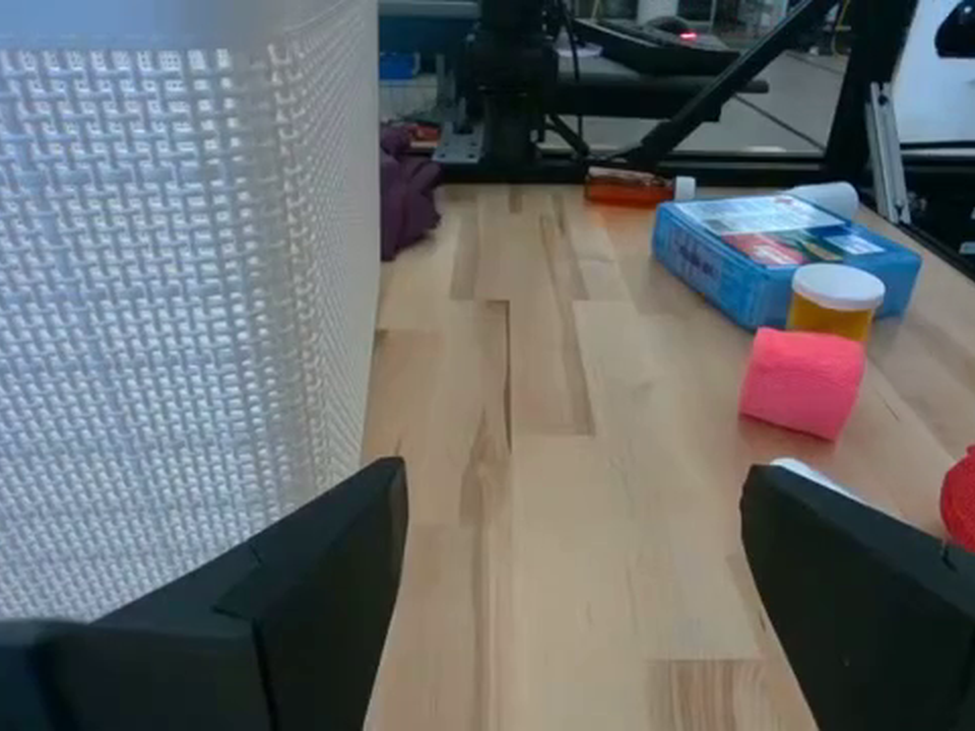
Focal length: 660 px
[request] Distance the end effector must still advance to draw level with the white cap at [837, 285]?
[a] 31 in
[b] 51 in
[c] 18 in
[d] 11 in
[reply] [d] 11 in
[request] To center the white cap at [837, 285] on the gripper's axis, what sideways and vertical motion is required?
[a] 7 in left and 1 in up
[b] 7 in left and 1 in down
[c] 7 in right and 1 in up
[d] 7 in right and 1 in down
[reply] [d] 7 in right and 1 in down
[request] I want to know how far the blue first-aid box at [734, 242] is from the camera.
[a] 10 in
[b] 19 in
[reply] [b] 19 in
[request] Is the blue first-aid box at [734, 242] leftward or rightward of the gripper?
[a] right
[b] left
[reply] [a] right
